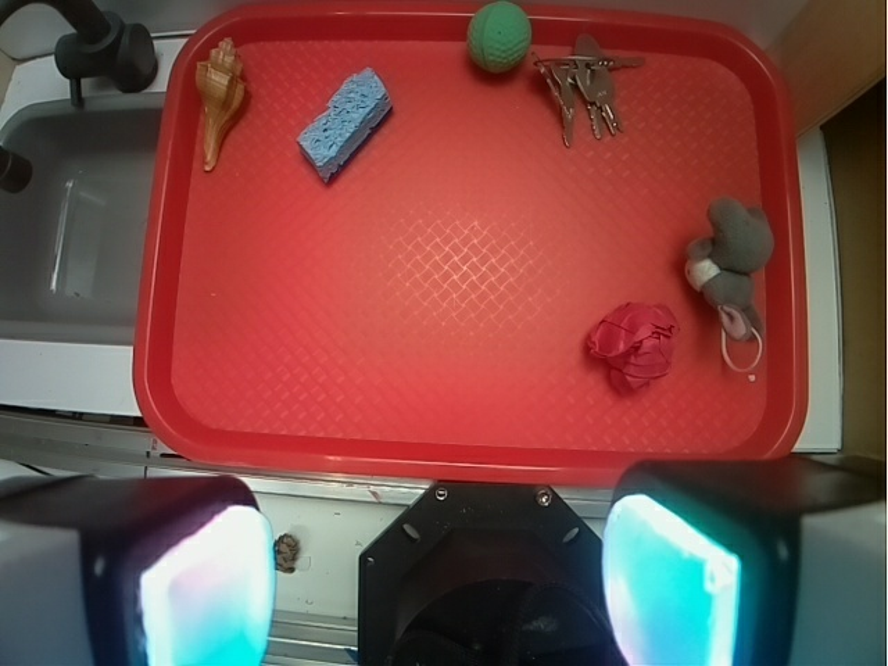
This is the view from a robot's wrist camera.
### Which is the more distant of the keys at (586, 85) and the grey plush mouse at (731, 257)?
The keys

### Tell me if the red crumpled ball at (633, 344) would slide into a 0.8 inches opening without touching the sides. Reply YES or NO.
NO

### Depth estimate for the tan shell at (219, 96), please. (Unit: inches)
11 inches

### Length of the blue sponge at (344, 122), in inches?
3 inches

